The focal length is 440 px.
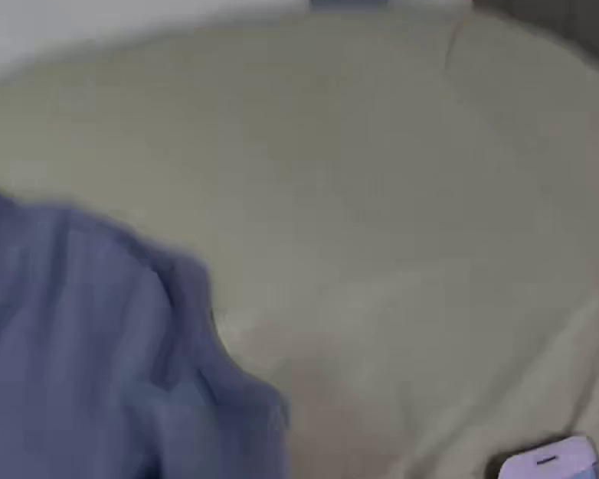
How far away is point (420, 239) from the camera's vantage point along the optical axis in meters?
0.316

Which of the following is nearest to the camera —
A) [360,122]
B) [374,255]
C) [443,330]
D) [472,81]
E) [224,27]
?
[443,330]

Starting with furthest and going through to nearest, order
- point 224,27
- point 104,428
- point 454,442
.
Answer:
point 224,27 → point 454,442 → point 104,428

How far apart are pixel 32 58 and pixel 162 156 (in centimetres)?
63.2

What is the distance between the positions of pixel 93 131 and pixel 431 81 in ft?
1.317

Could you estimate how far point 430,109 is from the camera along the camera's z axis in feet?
1.493

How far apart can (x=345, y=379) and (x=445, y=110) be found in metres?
0.333

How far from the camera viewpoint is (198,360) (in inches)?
8.92

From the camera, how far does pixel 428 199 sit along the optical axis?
0.347 m

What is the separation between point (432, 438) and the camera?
0.214 metres

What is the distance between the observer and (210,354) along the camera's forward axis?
0.755 feet

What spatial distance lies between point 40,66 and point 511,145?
2.559 feet

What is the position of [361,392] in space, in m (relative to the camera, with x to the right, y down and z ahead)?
(0.037, 0.081, 0.231)

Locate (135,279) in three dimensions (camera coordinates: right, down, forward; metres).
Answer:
(-0.100, 0.024, 0.253)

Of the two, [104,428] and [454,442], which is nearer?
[104,428]

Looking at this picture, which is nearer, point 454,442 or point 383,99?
point 454,442

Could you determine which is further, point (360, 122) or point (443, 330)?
point (360, 122)

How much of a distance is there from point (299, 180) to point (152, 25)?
26.59 inches

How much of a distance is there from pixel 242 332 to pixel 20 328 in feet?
0.456

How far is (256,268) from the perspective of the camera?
0.955 feet

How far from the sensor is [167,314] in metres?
0.241

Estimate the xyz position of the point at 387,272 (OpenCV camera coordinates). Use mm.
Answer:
(60, 21, 292)

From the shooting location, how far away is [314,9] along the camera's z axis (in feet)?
2.634
